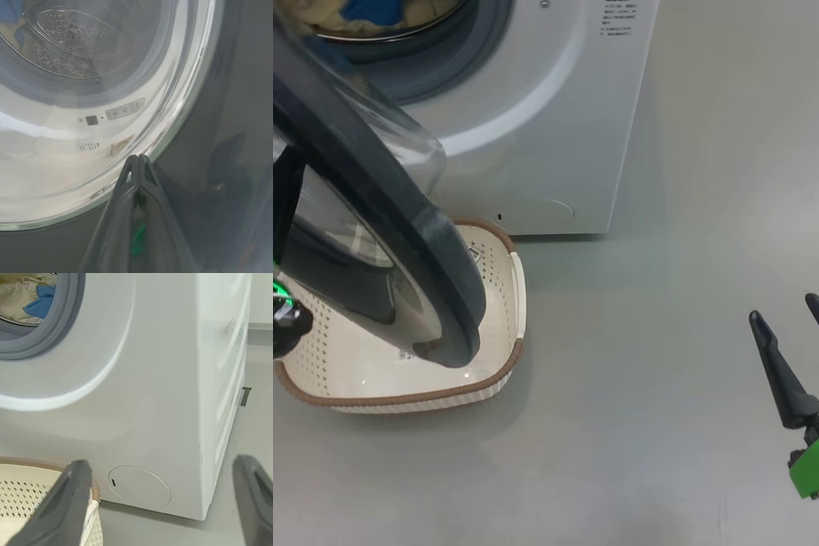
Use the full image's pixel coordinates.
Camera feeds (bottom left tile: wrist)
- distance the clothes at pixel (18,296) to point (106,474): 33 centimetres
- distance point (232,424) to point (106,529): 34 centimetres
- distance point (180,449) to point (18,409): 26 centimetres
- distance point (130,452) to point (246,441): 32 centimetres
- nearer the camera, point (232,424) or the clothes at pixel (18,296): the clothes at pixel (18,296)
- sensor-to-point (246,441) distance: 75 centimetres
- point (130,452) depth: 54 centimetres
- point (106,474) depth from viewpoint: 60 centimetres
